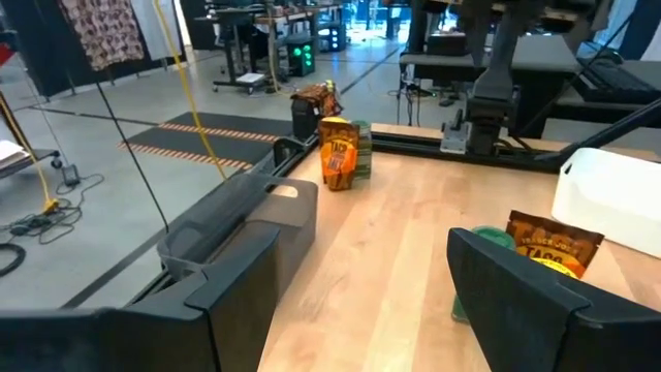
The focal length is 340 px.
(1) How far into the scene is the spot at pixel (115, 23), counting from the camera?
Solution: 5.576 metres.
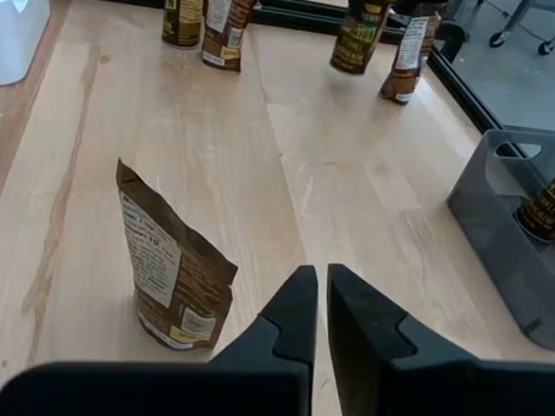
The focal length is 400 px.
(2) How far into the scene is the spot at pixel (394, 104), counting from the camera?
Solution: 0.535 metres.
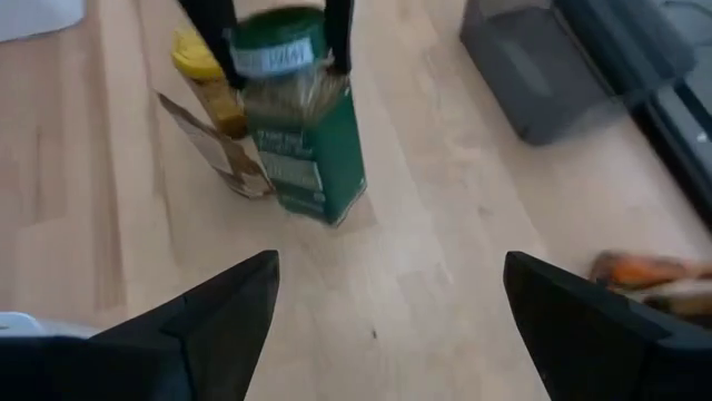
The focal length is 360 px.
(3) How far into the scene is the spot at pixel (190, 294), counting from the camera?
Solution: 0.074 metres.
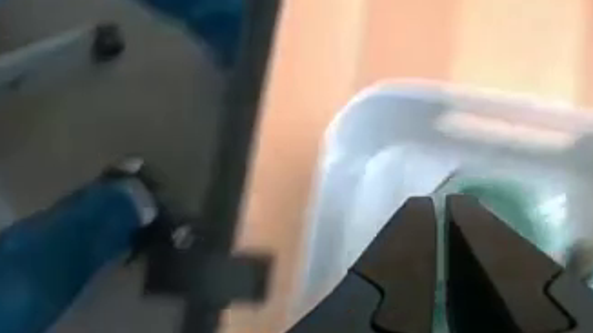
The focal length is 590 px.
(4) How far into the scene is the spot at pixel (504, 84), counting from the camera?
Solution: 0.286 metres.
